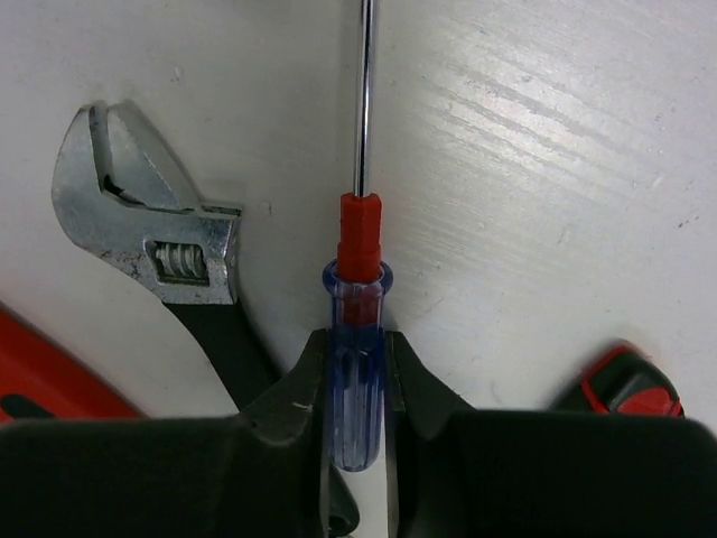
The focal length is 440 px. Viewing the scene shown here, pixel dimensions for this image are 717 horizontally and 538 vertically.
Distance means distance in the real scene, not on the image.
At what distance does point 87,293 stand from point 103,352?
0.081ft

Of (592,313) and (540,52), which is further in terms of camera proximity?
(592,313)

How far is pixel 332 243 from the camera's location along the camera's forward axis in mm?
134

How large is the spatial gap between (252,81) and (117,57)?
0.113 feet

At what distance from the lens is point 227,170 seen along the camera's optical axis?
124mm

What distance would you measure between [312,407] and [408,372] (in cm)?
2.8

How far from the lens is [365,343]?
0.439 feet

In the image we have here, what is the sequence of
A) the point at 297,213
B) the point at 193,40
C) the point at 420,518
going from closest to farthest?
the point at 420,518
the point at 193,40
the point at 297,213

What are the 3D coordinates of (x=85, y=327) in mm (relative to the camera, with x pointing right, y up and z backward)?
(-96, -19, -151)

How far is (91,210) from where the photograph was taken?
0.402 ft

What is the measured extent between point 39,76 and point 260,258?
0.242ft

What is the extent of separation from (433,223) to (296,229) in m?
0.041

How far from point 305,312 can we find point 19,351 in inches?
3.75

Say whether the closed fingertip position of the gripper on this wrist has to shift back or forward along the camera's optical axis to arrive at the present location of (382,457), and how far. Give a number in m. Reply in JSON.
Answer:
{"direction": "forward", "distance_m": 0.030}

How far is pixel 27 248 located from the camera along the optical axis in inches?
5.38

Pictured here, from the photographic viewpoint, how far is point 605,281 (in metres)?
0.140

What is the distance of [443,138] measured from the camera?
0.392 ft

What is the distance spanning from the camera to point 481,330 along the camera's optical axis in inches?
5.88

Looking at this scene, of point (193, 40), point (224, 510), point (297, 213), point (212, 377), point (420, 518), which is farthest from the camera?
point (212, 377)

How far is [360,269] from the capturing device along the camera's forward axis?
122 millimetres

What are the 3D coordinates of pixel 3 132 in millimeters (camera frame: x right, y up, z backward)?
(-99, 38, -120)

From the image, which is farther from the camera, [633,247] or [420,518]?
[633,247]

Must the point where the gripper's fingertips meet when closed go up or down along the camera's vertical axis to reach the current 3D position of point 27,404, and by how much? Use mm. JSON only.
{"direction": "down", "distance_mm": 22}

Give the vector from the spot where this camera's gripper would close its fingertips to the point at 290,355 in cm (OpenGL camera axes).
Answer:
(-2.4, -0.6, -0.6)

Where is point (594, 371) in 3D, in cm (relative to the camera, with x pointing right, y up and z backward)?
(7.9, -3.4, -15.1)

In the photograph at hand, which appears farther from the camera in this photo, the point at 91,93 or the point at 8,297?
the point at 8,297

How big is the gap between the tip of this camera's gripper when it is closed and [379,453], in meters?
0.058
